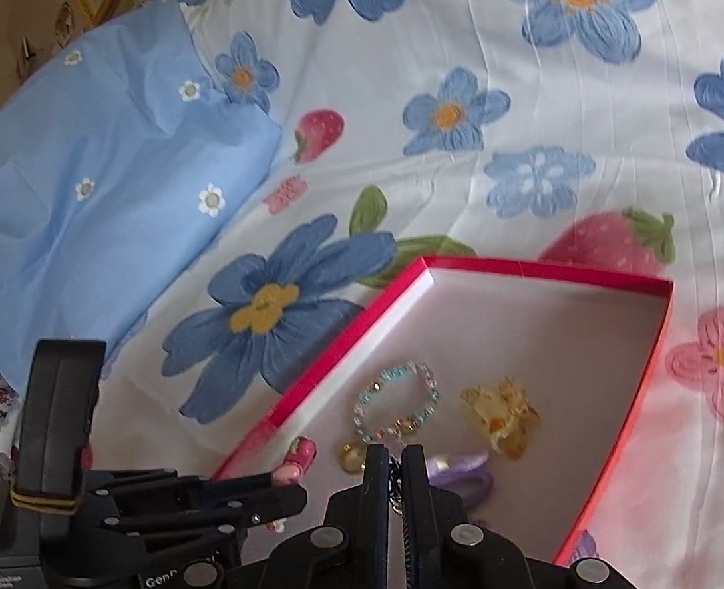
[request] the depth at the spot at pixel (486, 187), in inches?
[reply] 15.5in
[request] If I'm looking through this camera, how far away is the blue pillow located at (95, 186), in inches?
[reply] 25.4in
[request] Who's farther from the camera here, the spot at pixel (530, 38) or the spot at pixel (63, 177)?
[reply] the spot at pixel (63, 177)
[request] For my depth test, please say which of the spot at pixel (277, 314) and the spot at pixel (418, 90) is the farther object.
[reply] the spot at pixel (418, 90)
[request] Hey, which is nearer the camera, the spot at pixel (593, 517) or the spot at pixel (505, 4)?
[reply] the spot at pixel (593, 517)
